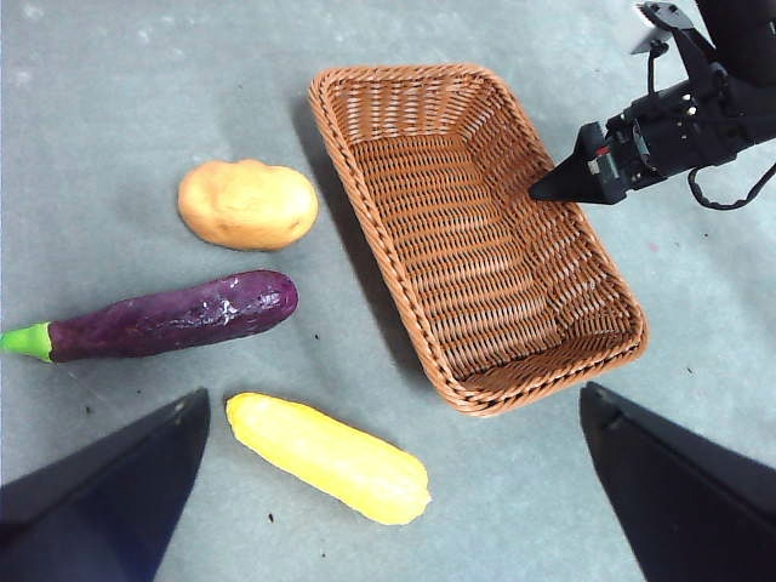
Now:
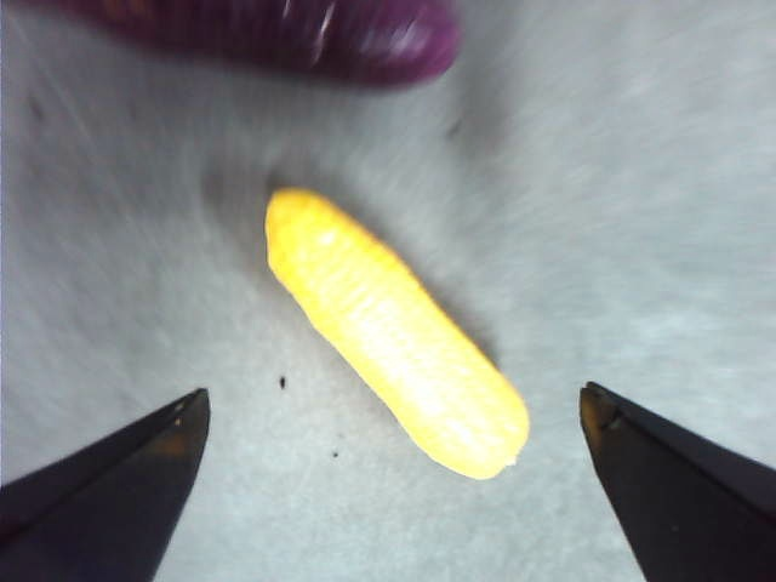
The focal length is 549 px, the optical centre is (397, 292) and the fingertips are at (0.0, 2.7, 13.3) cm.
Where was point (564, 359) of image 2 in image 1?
[444, 437]
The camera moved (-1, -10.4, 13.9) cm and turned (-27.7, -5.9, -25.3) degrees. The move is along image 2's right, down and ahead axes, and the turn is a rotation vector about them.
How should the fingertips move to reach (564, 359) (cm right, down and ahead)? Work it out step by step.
Match in image 1: (444, 437)
Lens distortion: small
Corrected for the turn = (444, 437) rotated by (27.7, 5.9, 25.3) degrees = (492, 194)
Shift in y = 194 - 359 = -165 px
Pixels from centre = 194 - 292 = -98 px
Depth = (focal length * move down - pixels from centre * move ahead) / shift = (549 * (-10.4) - (-98) * 13.9) / (-165) = (-5709.6 - (-1362.2)) / (-165) = -4347.4 / (-165) = 26.3 cm
Right of the camera = (x - centre x) * depth / focal length = (564 - 397) * 26.3 / 549 = 8.0 cm
Down from the camera = (y - centre y) * depth / focal length = (359 - 292) * 26.3 / 549 = 3.2 cm
Offset = (right, down, depth) - fingertips = (8.0, 3.2, 26.3) - (0.0, 2.7, 13.3) = (8.0, 0.5, 13.0) cm
Is that point where the fingertips would close? no
